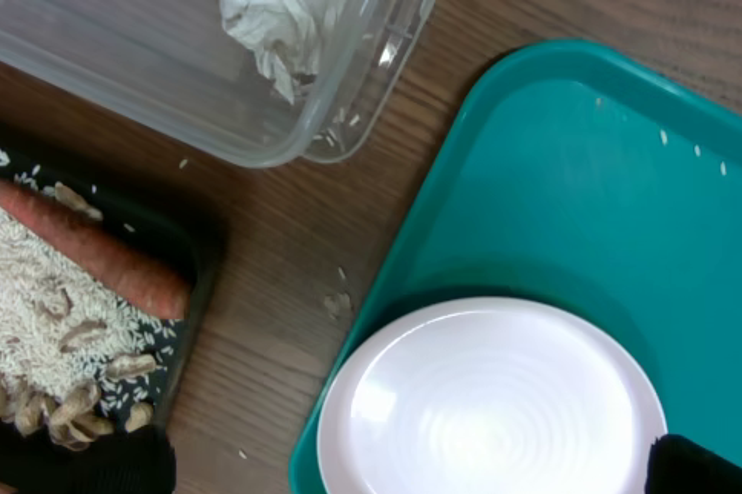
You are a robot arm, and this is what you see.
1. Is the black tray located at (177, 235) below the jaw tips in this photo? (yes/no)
no
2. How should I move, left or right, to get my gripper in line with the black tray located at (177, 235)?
left
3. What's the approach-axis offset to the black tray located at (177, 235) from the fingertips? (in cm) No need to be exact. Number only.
17
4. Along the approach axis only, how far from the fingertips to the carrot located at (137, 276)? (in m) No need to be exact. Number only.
0.15
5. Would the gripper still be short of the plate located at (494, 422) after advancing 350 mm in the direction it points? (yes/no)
no
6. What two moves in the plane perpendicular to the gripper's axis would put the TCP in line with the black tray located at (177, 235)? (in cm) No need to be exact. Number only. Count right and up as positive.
(-12, -2)
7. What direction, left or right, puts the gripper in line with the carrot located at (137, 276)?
left
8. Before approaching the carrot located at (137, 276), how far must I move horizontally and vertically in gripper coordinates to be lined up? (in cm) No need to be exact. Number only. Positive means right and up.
(-14, -4)
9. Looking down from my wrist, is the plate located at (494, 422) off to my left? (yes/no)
no
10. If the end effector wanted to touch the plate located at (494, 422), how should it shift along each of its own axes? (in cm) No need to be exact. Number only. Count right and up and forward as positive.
(5, -13, 15)
